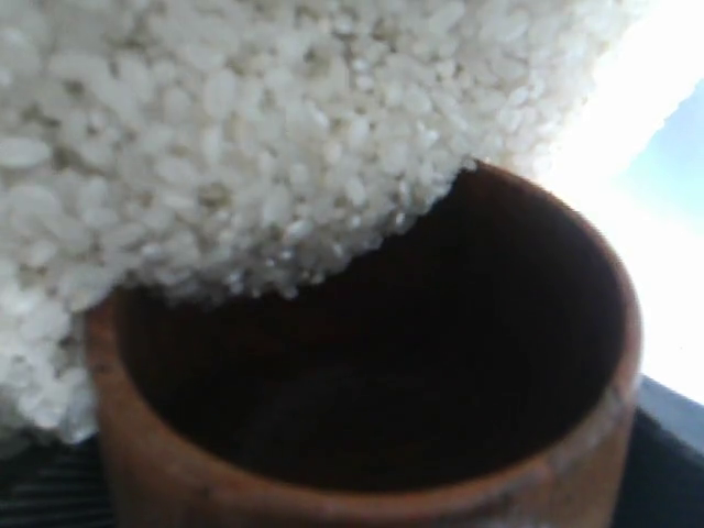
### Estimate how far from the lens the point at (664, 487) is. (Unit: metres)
~0.074 m

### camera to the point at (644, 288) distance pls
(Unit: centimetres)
~56.5 cm

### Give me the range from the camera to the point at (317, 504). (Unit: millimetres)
~56 mm

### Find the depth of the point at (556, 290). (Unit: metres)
~0.096 m

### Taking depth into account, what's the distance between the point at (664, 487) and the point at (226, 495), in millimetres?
~59 mm

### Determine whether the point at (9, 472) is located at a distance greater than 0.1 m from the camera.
no

